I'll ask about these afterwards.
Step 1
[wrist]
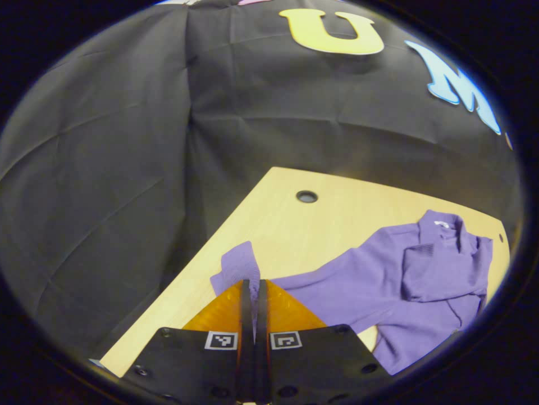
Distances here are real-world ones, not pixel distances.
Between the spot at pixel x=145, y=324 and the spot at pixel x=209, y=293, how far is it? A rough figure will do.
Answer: 13 cm.
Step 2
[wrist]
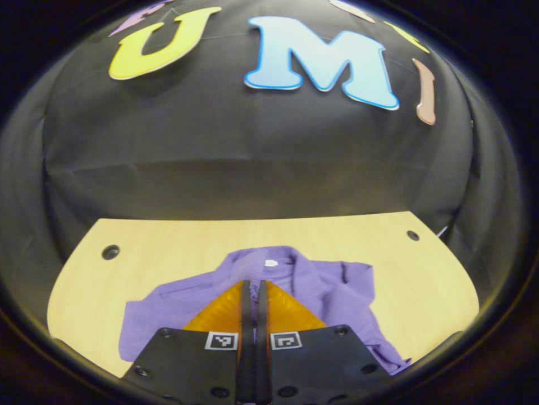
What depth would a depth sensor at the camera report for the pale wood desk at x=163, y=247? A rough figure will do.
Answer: 35 cm.
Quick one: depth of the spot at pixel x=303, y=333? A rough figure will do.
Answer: 7 cm.
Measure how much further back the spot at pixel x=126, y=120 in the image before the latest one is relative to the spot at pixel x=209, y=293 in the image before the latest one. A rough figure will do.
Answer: 22 cm.
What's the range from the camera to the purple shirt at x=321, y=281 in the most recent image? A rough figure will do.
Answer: 28 cm.
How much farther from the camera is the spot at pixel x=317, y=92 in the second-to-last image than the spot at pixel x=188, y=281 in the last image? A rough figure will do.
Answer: 18 cm.
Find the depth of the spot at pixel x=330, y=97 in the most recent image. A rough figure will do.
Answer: 31 cm.
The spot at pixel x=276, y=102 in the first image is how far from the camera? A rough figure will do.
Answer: 52 cm.
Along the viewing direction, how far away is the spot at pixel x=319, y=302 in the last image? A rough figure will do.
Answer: 23 cm.
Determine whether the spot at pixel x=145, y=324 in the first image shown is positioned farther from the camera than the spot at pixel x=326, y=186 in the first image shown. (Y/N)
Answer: N.
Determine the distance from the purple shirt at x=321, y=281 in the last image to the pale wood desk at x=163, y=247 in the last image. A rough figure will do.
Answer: 34 cm.
